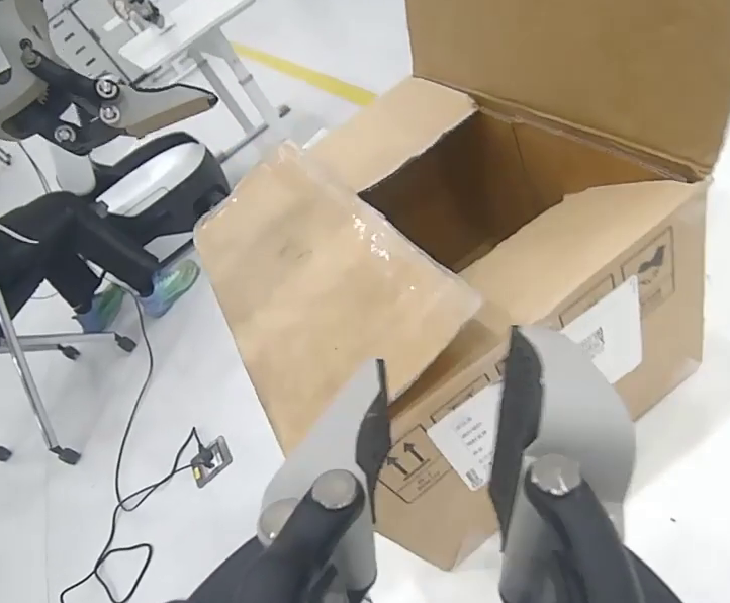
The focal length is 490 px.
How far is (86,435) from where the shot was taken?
1.765m

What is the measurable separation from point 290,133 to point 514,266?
255.2 cm

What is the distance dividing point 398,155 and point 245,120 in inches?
105.47

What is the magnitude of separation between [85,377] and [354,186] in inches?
79.66

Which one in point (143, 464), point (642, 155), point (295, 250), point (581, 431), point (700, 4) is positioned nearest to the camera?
point (581, 431)

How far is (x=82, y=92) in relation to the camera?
0.272 meters

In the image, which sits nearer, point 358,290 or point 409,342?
point 409,342

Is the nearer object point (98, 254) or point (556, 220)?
point (556, 220)

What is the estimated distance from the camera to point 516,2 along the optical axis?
30.2 cm

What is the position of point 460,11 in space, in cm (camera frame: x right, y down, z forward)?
(6.6, -20.2, 35.7)

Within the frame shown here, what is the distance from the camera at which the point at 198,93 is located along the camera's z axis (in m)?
0.284

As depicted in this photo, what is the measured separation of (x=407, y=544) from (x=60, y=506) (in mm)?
1730

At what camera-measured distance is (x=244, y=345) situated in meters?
0.301

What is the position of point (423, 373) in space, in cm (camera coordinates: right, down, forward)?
(2.5, 3.4, 22.0)

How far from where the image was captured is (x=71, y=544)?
145.1cm

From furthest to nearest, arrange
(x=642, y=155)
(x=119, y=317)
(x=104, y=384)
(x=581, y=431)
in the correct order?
(x=119, y=317), (x=104, y=384), (x=642, y=155), (x=581, y=431)

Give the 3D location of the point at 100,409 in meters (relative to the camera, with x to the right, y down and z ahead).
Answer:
(-0.932, 0.388, 1.829)

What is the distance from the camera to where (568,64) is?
276 mm

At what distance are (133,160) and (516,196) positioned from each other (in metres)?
2.225

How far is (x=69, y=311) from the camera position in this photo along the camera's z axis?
244.5 centimetres

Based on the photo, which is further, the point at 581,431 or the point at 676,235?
the point at 676,235

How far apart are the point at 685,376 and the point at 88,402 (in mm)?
2048

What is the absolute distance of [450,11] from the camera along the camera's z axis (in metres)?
0.369
